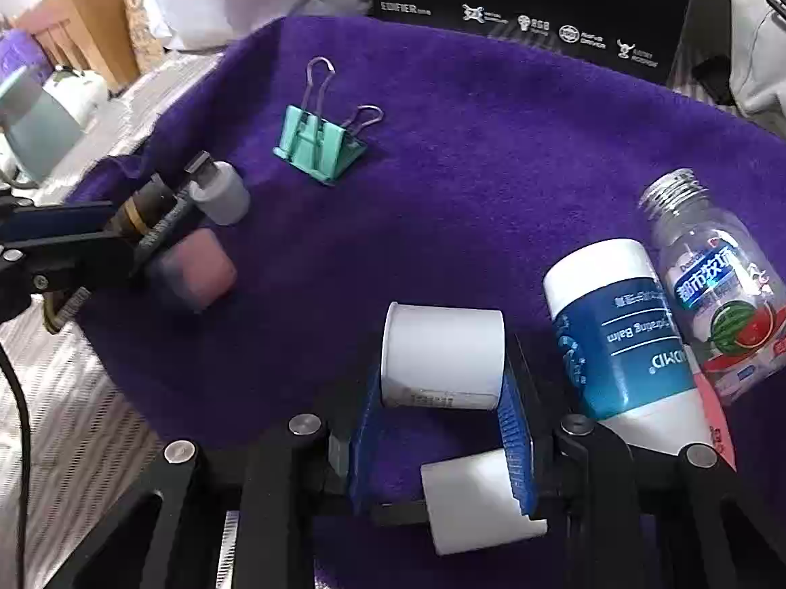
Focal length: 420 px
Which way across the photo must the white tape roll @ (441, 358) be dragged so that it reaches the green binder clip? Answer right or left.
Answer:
left
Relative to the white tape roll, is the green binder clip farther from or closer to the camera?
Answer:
farther
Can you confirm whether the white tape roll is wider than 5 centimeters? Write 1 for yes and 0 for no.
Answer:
0
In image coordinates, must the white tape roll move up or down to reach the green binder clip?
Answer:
up
